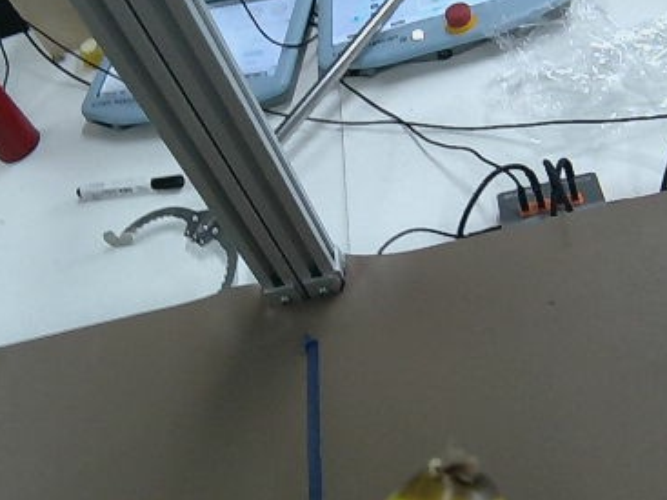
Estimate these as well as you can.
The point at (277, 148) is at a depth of 57 cm.
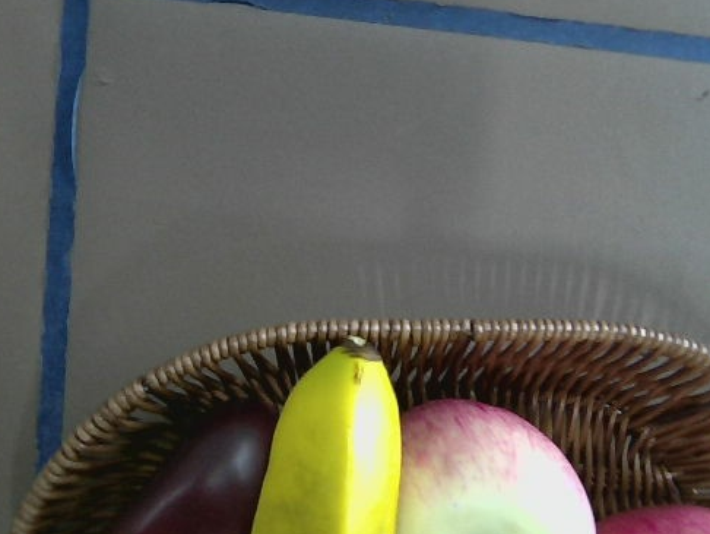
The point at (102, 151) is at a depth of 25 cm.
